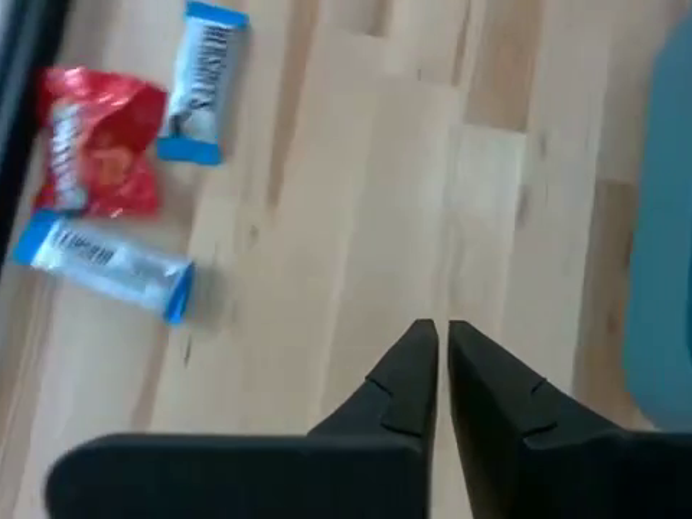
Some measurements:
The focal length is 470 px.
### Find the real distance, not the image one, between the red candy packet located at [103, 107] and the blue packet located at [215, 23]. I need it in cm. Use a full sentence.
The distance separating the red candy packet located at [103, 107] and the blue packet located at [215, 23] is roughly 7.8 cm.

